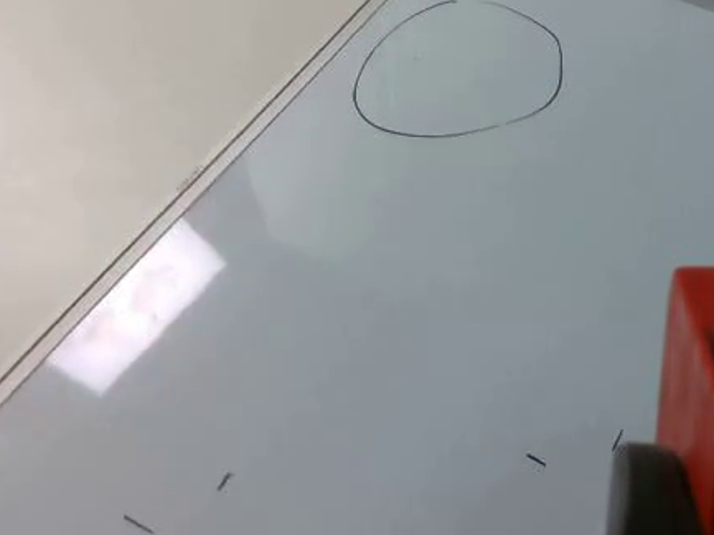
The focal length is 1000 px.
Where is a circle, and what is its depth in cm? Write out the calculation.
Location: (459, 68)
Edge pixels: (360, 69), (563, 69)
Size in the image = 563 - 360 = 203 px
Real size ≈ 13.0 cm
Depth = focal length * real size / size in the image = 1000 * 13.0 / 203 = 64.0 cm
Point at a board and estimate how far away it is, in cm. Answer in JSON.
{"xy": [475, 286], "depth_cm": 54.7}
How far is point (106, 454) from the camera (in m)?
0.496
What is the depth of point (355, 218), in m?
0.575
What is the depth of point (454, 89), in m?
0.633
